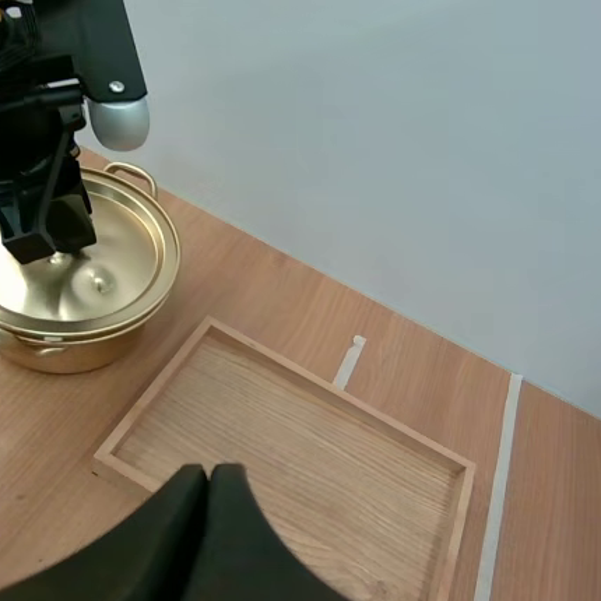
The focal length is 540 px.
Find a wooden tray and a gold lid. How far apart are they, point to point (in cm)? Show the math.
Wooden tray: pixel (364, 496), depth: about 42.1 cm
Gold lid: pixel (97, 292), depth: about 39.2 cm
Difference in the image plane: about 25.2 cm
Depth difference = 42.1 - 39.2 = 2.9 cm
Distance = sqrt(difference in the image plane^2 + depth difference^2) = sqrt(25.2^2 + 2.9^2) = 25.4 cm
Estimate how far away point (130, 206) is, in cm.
45.4
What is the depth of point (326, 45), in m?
0.42
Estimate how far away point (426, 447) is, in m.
0.45
